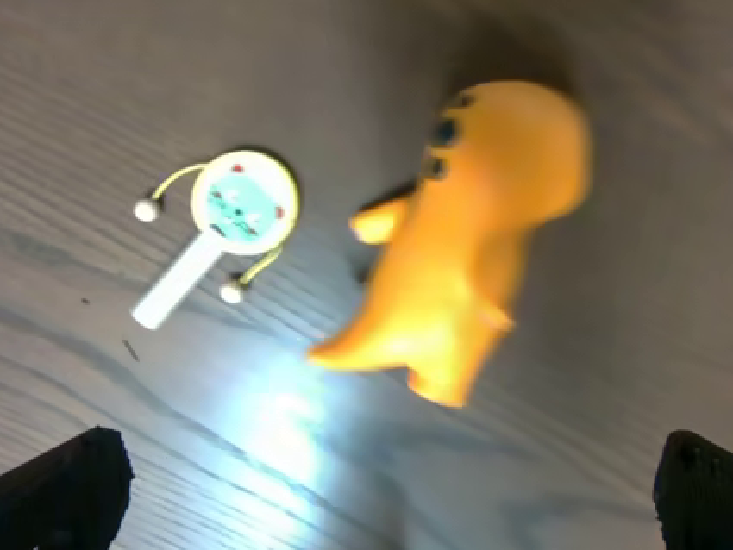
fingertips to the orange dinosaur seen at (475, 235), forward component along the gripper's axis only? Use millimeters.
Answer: 131 mm or so.
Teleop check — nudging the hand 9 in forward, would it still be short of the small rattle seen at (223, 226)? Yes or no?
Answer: No.
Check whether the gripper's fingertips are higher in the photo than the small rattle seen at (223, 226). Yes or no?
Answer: No.
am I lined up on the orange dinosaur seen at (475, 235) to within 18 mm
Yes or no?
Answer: No.
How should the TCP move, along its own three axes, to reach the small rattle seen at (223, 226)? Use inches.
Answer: Move 3.1 in left, 1.3 in down and 7.2 in forward.
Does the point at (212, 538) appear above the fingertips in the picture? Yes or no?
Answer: No.
